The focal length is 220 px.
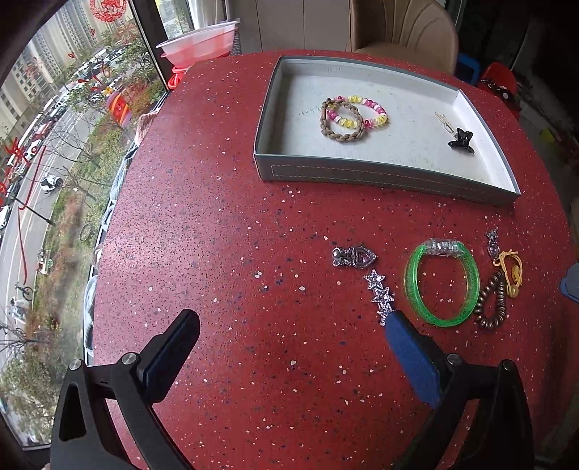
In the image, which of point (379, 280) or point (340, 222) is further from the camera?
point (340, 222)

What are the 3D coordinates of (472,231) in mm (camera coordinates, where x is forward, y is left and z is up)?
(170, -181, 16)

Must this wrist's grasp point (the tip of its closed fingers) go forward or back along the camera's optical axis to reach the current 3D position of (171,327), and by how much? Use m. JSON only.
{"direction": "back", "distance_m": 0.043}

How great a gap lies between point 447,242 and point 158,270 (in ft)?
0.805

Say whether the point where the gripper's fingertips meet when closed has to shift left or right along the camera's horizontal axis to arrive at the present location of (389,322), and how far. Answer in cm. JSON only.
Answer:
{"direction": "right", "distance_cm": 5.2}

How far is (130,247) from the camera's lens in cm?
17.5

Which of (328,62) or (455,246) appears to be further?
(328,62)

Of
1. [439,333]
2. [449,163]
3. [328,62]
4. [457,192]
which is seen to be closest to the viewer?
[439,333]

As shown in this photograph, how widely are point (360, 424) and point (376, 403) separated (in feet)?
0.068

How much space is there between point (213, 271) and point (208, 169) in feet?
0.344

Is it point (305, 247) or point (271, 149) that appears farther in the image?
point (271, 149)

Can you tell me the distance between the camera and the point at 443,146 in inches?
8.02

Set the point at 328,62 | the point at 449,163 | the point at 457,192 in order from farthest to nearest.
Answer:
the point at 328,62 > the point at 449,163 > the point at 457,192

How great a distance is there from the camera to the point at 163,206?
189 mm

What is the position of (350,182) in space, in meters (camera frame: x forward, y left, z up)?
(0.185, -0.051, 0.056)

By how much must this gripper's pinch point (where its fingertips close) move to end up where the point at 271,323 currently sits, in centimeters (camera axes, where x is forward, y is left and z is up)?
(2.2, 1.4, -1.9)

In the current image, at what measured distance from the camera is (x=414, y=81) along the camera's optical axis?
23.0 cm

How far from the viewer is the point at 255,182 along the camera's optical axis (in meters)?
0.193

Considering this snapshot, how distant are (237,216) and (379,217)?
0.120 metres

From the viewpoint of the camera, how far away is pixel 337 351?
0.474 feet

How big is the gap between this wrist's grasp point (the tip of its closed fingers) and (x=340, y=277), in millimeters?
50

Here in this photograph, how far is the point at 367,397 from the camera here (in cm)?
13.1

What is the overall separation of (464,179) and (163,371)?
247 millimetres

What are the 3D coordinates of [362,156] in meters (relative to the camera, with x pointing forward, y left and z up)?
(0.197, -0.068, 0.088)

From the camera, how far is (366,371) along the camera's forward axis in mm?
138

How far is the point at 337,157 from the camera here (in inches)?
7.75

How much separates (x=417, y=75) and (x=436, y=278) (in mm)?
298
